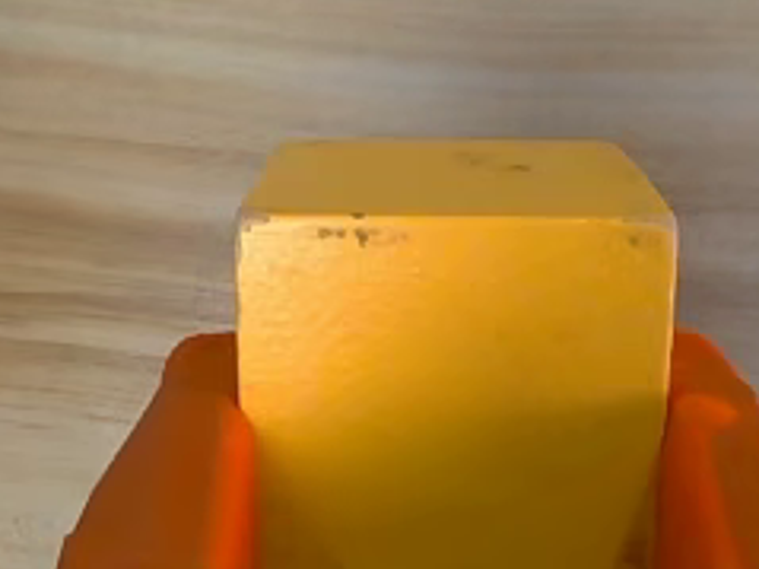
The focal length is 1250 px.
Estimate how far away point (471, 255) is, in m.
0.12
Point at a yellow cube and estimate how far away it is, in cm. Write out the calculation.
Pixel: (452, 300)
Edge pixels: (239, 367), (668, 367)
Span in the image = 668 - 239 = 429 px
Physical span ≈ 4.2 cm
Depth = focal length * physical span / span in the image = 1250 * 4.2 / 429 = 12.2 cm
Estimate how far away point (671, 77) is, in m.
0.25
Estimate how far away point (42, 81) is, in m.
0.27
